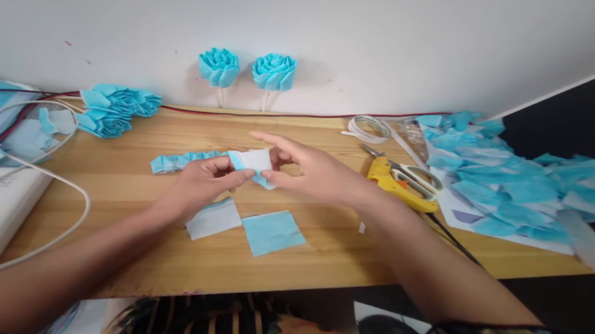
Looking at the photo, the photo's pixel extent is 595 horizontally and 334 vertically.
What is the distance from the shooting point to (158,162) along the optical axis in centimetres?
26.5

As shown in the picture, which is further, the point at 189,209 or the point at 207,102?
the point at 207,102

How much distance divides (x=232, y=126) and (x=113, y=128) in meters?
0.209

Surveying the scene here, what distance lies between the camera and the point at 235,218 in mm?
276

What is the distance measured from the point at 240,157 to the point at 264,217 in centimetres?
13.6

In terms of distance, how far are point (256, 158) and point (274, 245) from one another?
0.535 feet

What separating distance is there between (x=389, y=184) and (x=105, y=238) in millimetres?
405

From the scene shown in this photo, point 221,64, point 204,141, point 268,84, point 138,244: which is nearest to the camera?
point 138,244

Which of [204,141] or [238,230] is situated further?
[204,141]

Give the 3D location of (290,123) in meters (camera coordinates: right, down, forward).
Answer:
(-0.015, -0.128, 0.431)

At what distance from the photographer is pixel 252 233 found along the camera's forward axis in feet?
0.908

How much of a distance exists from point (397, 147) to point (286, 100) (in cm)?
27.8

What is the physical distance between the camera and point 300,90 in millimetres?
435

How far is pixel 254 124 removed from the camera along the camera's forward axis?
1.292ft

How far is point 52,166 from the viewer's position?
0.692 ft

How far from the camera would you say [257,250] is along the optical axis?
0.269 m

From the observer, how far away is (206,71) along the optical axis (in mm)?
244

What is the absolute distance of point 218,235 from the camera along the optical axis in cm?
25.7

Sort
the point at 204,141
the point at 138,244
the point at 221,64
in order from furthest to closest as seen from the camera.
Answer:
the point at 204,141 > the point at 221,64 > the point at 138,244

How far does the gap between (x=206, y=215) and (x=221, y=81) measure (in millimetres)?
259

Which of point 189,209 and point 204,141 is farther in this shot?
point 204,141

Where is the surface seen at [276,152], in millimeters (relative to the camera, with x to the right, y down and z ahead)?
(-26, -23, 239)

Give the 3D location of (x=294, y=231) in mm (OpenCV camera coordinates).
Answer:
(-8, 119, 297)
